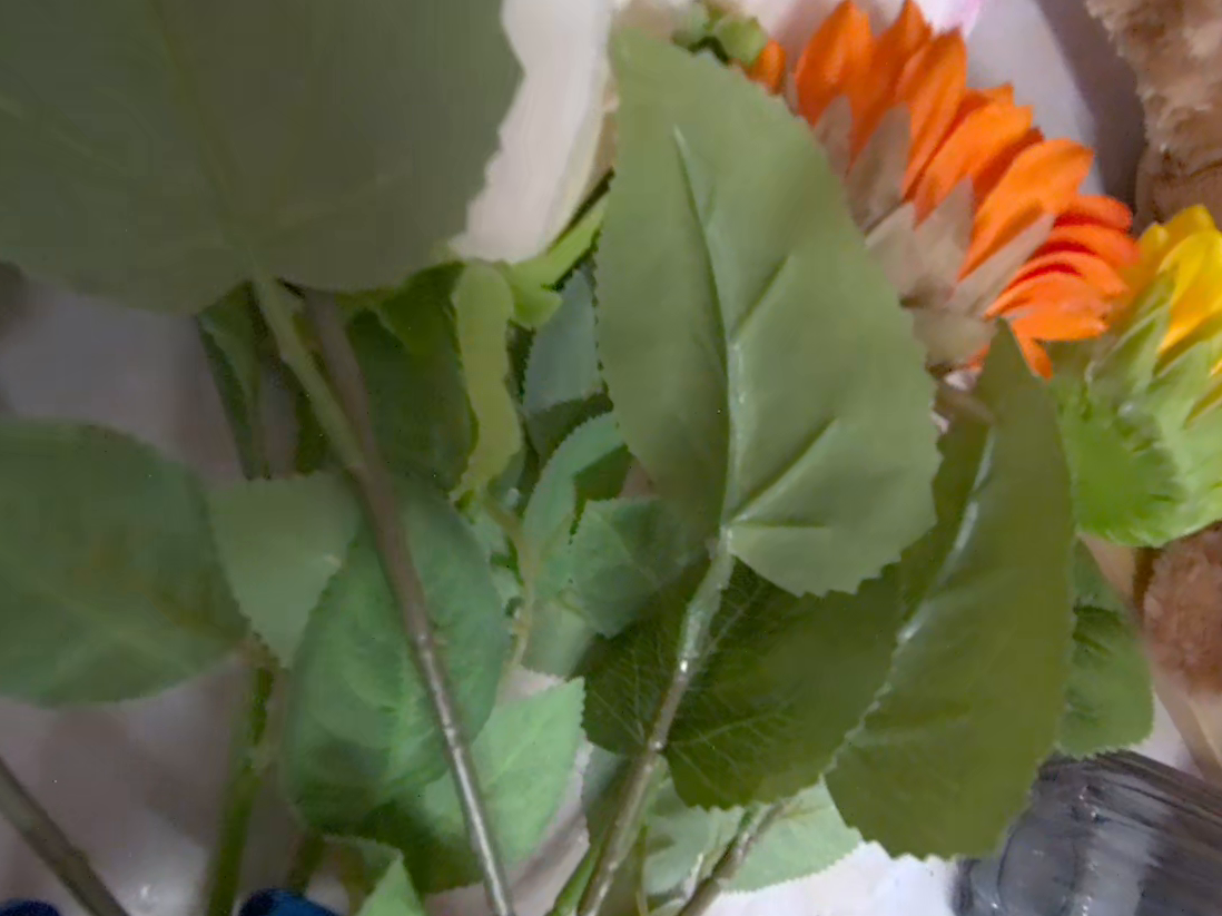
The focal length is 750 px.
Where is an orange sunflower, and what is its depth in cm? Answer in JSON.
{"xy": [986, 236], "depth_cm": 13.6}
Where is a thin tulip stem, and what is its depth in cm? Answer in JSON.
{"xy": [334, 328], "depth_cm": 10.3}
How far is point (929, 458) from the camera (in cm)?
12.6
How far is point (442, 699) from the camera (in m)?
0.12
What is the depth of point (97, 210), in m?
0.09
